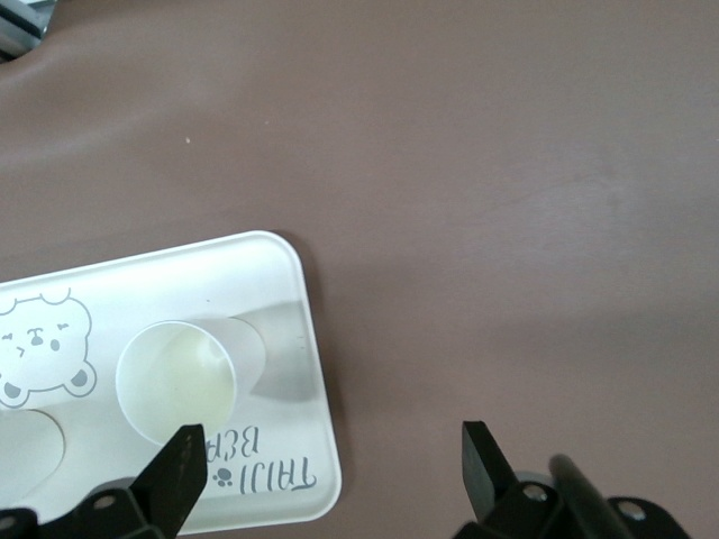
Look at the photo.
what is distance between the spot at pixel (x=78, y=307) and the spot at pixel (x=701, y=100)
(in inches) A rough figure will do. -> Straight line: 19 in.
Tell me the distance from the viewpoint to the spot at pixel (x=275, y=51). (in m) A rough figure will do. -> 0.33 m or so.
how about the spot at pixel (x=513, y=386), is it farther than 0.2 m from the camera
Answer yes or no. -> Yes.
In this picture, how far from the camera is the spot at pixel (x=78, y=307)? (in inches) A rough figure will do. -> Approximately 14 in.
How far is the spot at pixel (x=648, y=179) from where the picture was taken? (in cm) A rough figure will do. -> Somewhere near 30 cm.
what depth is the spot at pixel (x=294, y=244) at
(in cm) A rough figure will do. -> Approximately 33 cm.
